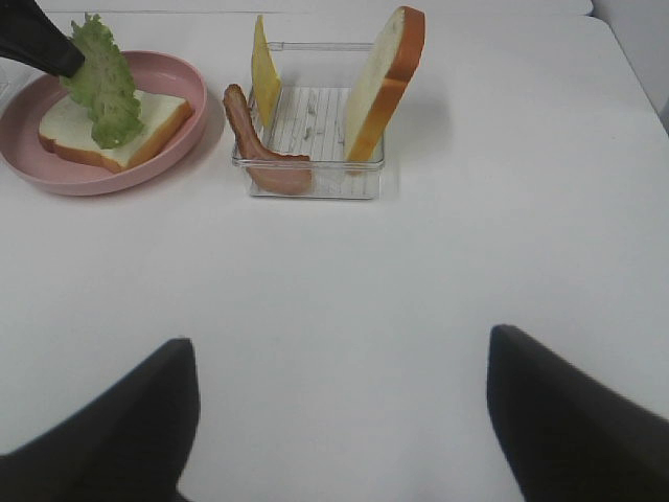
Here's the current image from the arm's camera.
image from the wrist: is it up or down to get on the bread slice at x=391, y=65 up
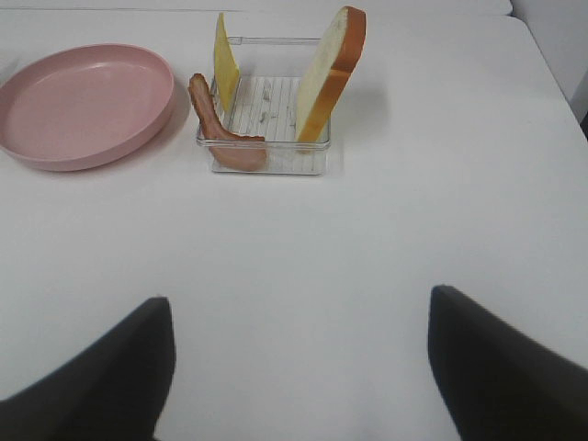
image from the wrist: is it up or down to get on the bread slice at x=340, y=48 up
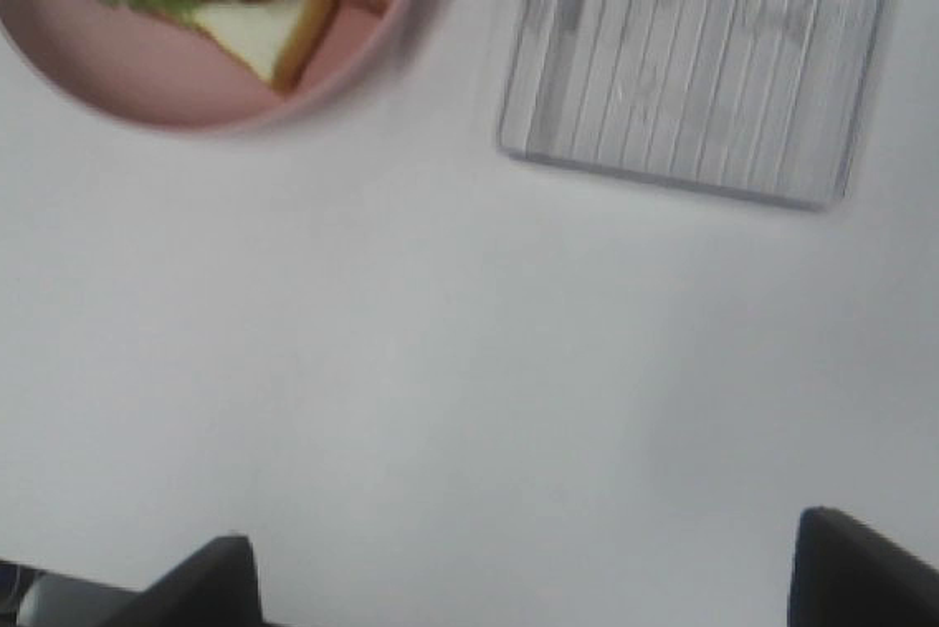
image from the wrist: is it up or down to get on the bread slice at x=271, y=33 up
